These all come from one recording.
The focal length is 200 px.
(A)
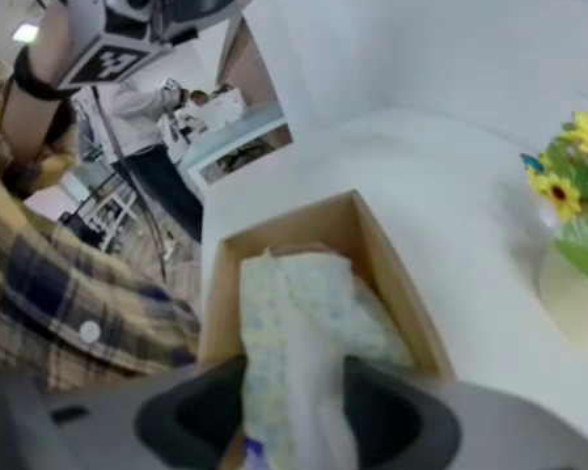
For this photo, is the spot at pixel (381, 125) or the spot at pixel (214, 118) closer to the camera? the spot at pixel (381, 125)
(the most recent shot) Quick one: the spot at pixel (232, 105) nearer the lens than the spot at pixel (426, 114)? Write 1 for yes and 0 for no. 0
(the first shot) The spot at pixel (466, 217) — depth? 0.195 m
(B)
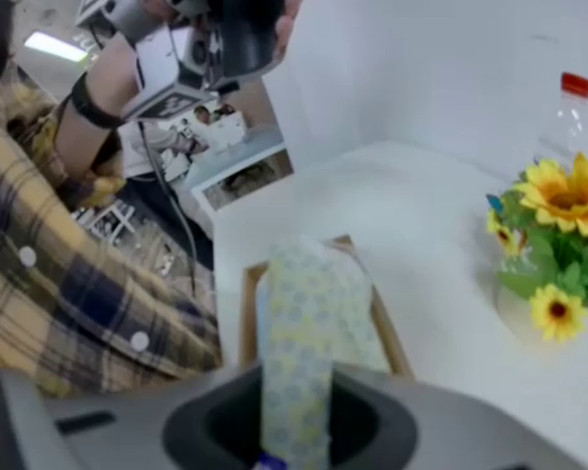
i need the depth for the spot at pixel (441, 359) 0.148 m
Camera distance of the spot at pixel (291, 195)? 0.495 m
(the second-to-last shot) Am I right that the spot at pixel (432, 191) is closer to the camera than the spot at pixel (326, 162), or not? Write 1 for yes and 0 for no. 1
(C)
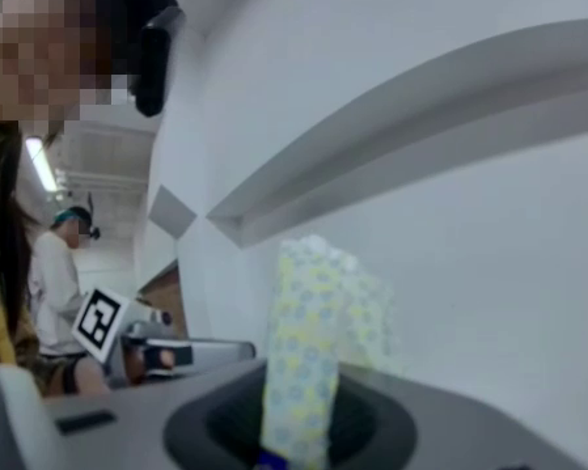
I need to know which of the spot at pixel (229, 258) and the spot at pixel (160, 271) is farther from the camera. the spot at pixel (160, 271)
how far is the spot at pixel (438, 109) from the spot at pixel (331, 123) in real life 0.242 m
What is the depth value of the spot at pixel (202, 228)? 0.768 m
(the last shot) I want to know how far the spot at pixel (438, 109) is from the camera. 0.349 m
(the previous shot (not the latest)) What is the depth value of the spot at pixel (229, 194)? 3.215 m
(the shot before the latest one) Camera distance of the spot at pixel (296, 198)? 0.477 m
